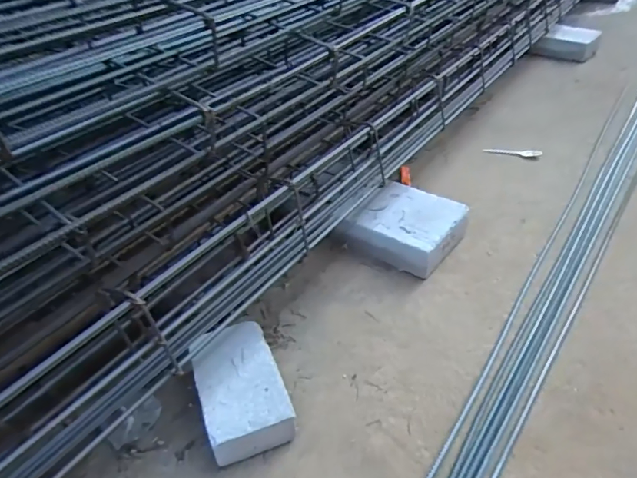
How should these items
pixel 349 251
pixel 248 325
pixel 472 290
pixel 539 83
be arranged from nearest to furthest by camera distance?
1. pixel 248 325
2. pixel 472 290
3. pixel 349 251
4. pixel 539 83

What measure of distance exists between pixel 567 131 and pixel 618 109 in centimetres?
23.1

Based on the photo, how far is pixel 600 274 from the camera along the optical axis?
92.8 centimetres

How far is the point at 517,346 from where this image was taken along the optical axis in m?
0.809

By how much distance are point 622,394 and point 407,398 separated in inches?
13.31

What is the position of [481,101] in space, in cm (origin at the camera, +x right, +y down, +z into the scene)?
(56.5, -47.8, 159.9)

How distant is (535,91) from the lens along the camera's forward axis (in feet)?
5.325

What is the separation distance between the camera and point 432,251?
92.0cm

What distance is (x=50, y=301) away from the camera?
63.6 centimetres

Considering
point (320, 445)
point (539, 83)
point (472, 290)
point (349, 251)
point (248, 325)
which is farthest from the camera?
point (539, 83)

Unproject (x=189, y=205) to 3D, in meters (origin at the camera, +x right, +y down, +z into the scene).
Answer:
(-0.230, -0.059, 0.812)

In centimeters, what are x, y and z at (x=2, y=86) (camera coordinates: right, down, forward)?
(-32.1, -15.5, 46.2)

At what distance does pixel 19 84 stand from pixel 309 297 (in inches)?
24.14

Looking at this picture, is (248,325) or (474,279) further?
(474,279)

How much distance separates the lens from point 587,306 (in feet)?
2.837

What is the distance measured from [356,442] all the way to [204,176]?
493mm

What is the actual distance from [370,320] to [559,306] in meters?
0.355

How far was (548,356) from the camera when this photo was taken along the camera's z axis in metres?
0.790

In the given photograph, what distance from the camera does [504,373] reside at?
770mm

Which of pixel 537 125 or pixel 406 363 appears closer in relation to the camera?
pixel 406 363

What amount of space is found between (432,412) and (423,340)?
14.2 cm

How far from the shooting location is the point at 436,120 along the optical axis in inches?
44.10

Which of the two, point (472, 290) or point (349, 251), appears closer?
point (472, 290)
